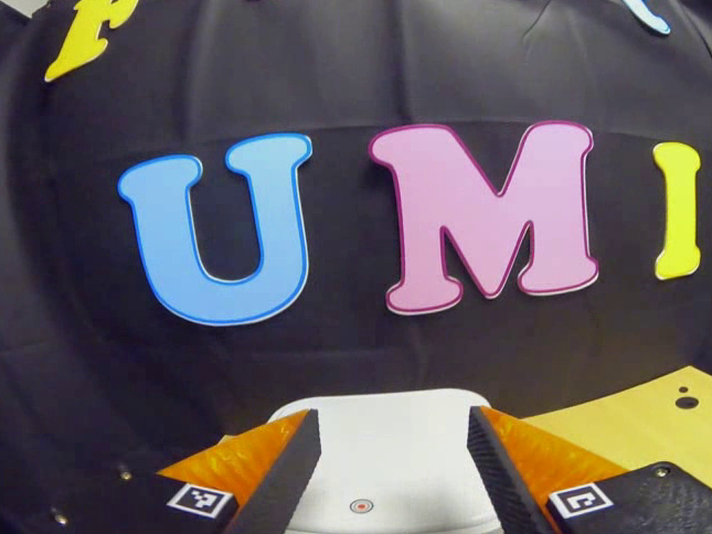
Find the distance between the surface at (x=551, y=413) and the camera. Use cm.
approx. 58.5 cm
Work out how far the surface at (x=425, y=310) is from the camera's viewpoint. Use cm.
approx. 52.5 cm
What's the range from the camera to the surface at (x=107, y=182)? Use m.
approx. 0.508 m
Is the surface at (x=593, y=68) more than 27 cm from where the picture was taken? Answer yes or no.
yes
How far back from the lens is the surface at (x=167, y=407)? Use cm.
approx. 61.3 cm
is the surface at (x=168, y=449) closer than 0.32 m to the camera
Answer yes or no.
no
